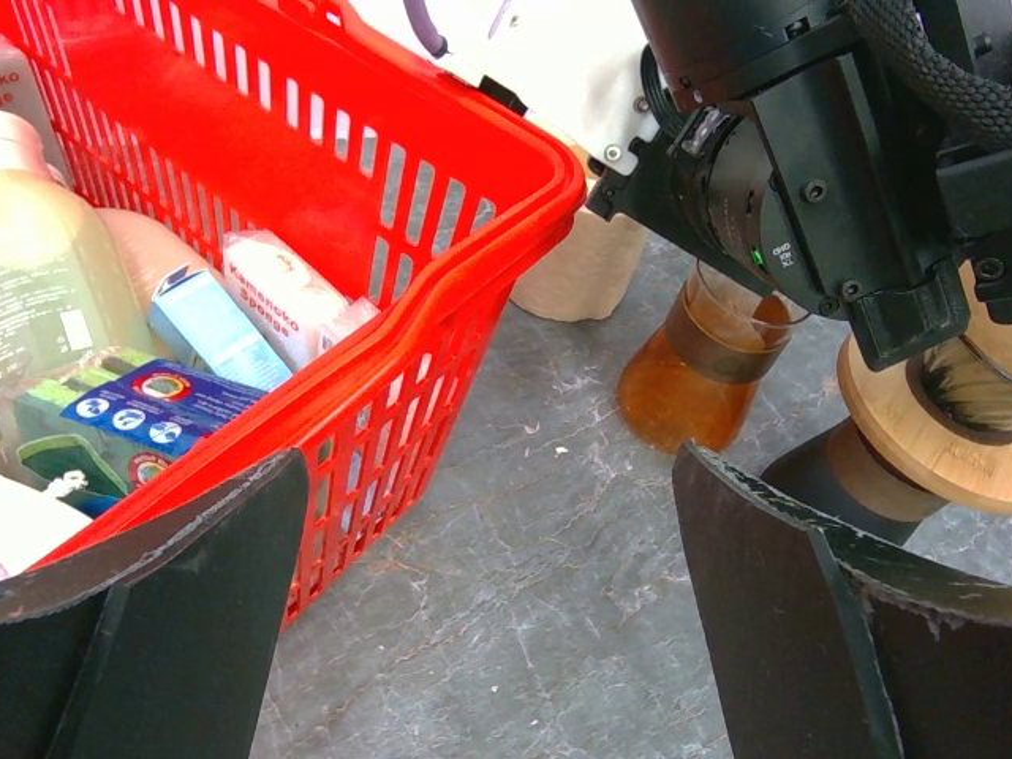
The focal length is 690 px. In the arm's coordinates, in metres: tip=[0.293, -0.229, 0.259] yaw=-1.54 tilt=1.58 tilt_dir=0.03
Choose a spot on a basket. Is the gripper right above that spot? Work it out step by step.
Basket: pixel (249, 117)
Where the gripper would land: (419, 734)
Offset right in the picture ≈ -0.109 m
Offset up in the picture ≈ 0.226 m
Picture right, in the arm's axes = (cos(yaw), sin(yaw)) = (cos(-1.54), sin(-1.54)) = (0.031, -1.000)
Picture up, in the arm's axes = (-sin(yaw), cos(yaw)) = (1.000, 0.031)
Move = offset right × picture right + offset up × picture up = -0.109 × (0.031, -1.000) + 0.226 × (1.000, 0.031) = (0.223, 0.116) m
New position = tip + move = (0.293, -0.229) + (0.223, 0.116) = (0.516, -0.113) m
Distance to move = √(0.223² + 0.116²) = 0.251 m
Lined up (within 0.02 m)? 0.251 ≥ 0.02, so no
